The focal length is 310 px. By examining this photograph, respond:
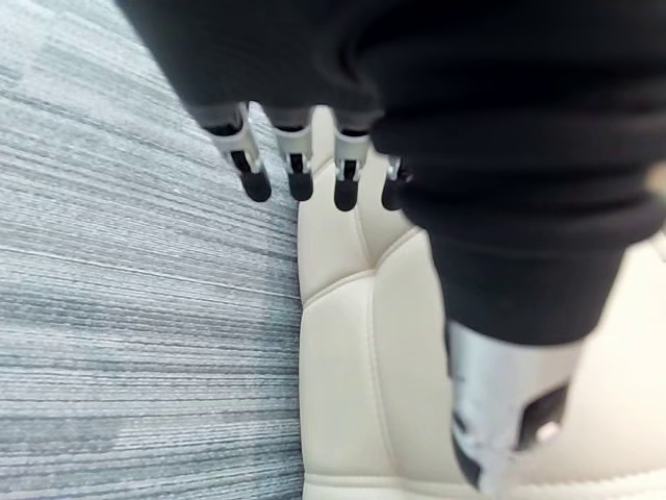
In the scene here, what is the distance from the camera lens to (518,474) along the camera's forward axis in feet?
0.537

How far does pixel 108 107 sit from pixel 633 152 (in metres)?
0.592

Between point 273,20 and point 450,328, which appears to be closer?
point 273,20

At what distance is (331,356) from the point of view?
0.338 meters

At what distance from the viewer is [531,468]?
16.1 centimetres

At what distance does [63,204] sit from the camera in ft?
1.225

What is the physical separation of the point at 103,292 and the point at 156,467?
197 millimetres

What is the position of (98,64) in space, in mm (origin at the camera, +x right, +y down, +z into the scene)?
(-367, -295, 473)

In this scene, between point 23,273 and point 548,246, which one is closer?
point 548,246

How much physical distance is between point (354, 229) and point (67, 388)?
33.1 cm

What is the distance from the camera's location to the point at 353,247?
35.4 cm

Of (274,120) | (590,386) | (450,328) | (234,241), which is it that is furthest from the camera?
(234,241)

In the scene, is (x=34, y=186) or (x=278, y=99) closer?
(x=278, y=99)

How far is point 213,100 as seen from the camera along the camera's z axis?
7.3 centimetres

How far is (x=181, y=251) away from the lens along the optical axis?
0.425 meters

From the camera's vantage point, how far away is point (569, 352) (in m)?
0.069

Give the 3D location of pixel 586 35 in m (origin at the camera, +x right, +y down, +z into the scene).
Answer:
(0.031, -0.028, 0.039)

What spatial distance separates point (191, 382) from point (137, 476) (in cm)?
9.6

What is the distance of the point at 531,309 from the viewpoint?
61 millimetres

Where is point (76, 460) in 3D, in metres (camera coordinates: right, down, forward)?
(-0.248, 0.188, 0.292)

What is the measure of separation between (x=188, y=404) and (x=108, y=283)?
167mm

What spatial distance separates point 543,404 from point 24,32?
0.703 meters

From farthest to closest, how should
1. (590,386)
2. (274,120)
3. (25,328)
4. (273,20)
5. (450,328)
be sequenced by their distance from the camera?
(25,328) → (590,386) → (274,120) → (450,328) → (273,20)
